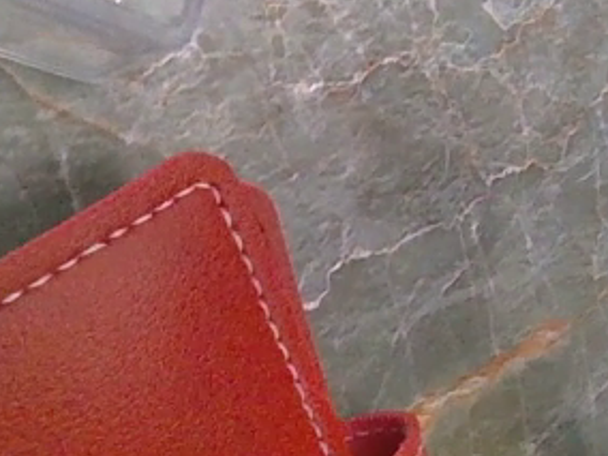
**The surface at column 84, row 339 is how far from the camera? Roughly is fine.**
82mm

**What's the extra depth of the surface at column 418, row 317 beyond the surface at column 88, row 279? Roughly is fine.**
53mm

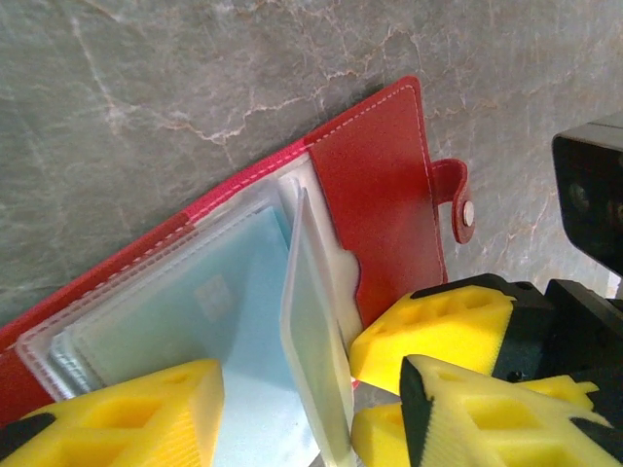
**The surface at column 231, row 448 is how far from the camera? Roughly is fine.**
111mm

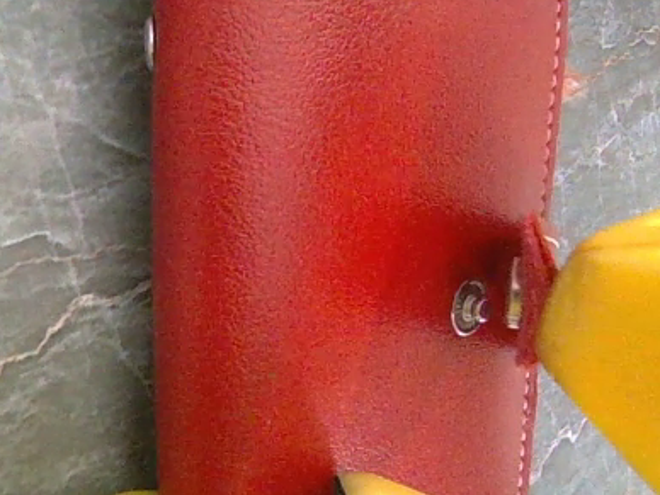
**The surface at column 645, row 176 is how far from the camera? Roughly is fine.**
191mm

